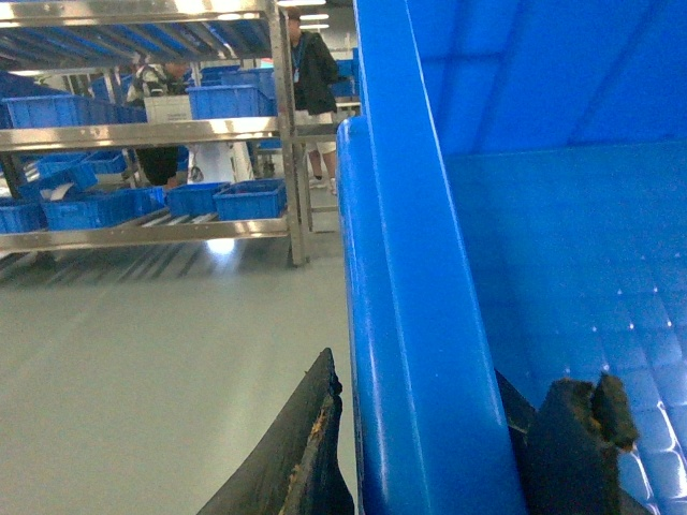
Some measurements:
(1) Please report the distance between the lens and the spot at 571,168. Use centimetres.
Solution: About 28.8 centimetres.
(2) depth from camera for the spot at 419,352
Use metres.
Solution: It's about 0.075 metres away.
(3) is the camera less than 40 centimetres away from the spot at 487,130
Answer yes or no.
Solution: Yes
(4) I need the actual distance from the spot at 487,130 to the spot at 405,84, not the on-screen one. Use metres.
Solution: Best guess: 0.185 metres.
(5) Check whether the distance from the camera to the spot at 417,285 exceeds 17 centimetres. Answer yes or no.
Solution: No
